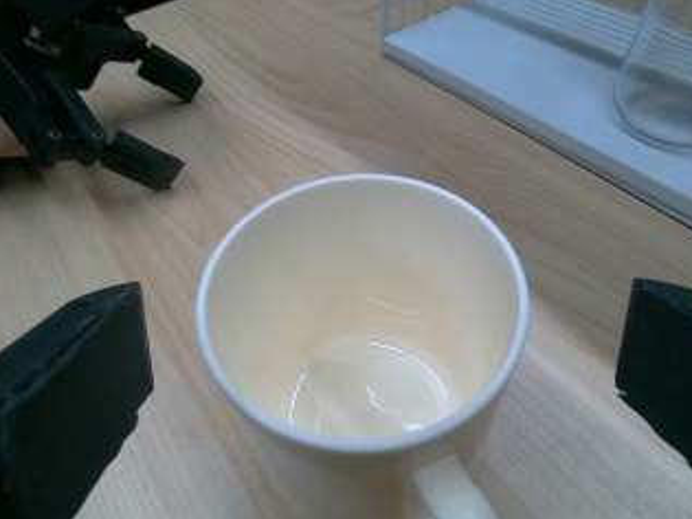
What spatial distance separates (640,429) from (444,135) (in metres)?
0.19

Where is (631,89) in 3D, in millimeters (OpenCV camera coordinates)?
(149, -89, 250)

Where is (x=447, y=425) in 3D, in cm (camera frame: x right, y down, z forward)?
(2.0, 3.3, 9.6)

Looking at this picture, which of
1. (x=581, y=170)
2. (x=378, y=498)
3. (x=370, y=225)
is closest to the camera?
(x=378, y=498)

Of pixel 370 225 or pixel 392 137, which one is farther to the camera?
pixel 392 137

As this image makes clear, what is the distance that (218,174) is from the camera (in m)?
0.29

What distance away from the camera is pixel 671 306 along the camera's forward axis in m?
0.07

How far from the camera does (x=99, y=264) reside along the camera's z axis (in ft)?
0.83

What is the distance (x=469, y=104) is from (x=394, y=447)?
27.4 centimetres

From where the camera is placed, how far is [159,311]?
9.04 inches

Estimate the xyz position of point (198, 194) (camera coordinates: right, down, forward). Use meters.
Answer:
(-0.087, -0.038, 0.282)

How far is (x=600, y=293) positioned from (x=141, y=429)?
0.21m

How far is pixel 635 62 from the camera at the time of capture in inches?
9.56

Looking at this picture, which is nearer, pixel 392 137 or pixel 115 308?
pixel 115 308

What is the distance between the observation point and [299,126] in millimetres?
318

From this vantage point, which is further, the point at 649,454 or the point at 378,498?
the point at 649,454

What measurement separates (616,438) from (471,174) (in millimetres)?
153

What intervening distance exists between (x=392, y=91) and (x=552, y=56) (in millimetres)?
109

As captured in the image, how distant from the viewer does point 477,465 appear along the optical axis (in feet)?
0.58

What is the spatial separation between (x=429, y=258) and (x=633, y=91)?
0.18 m

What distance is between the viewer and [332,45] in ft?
1.27

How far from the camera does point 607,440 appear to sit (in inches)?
7.00

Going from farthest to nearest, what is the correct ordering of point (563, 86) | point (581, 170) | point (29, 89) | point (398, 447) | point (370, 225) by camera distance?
point (563, 86) → point (581, 170) → point (29, 89) → point (370, 225) → point (398, 447)
